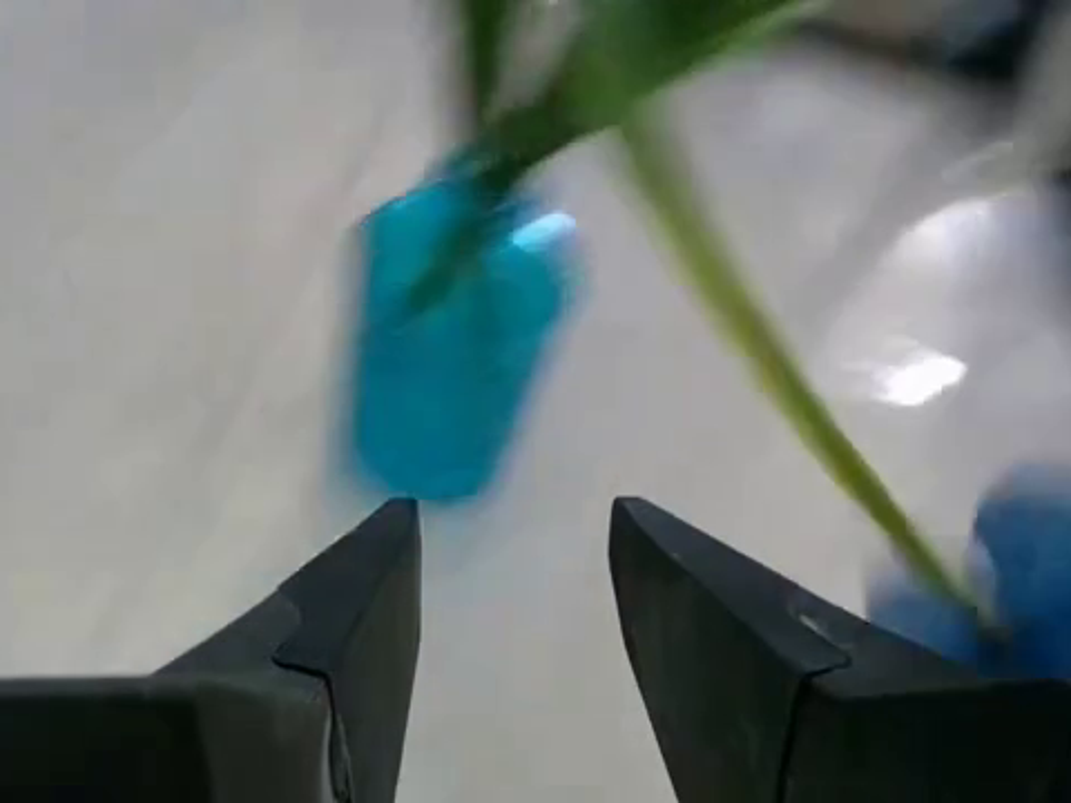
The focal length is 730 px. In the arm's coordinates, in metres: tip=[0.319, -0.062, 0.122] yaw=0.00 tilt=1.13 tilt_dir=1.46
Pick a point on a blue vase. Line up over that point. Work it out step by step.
Blue vase: at (449, 358)
Going straight down, the gripper lands at: (384, 788)
Error right in the image: about 0.000 m
Error up in the image: about 0.089 m
Image right, in the arm's axes = (cos(yaw), sin(yaw)) = (cos(0.00), sin(0.00)) = (1.000, 0.000)
Image up, in the arm's axes = (-sin(yaw), cos(yaw)) = (0.000, 1.000)
Move = error right * image right + error up * image up = 0.000 * (1.000, 0.000) + 0.089 * (0.000, 1.000) = (0.000, 0.089) m
Target = tip + move = (0.319, -0.062) + (0.000, 0.089) = (0.319, 0.027) m
Distance to move = sqrt(0.000^2 + 0.089^2) = 0.089 m
Lined up before the move (within 0.02 m)? 0.089 >= 0.02, so no
